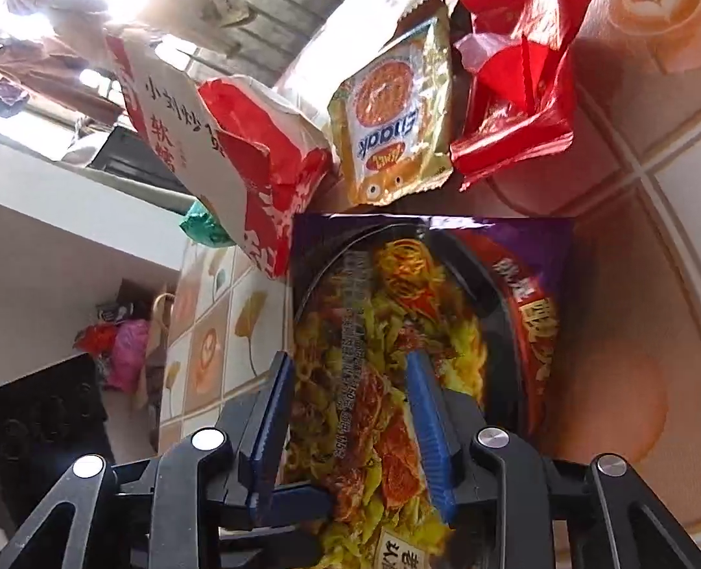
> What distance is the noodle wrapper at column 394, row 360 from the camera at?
5.1 in
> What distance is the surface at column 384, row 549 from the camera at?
4.6 in
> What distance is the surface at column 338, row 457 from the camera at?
5.3 in
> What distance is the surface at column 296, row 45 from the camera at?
77.5 in
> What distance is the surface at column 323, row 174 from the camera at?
9.5 in
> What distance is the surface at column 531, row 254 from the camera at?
3.9 in
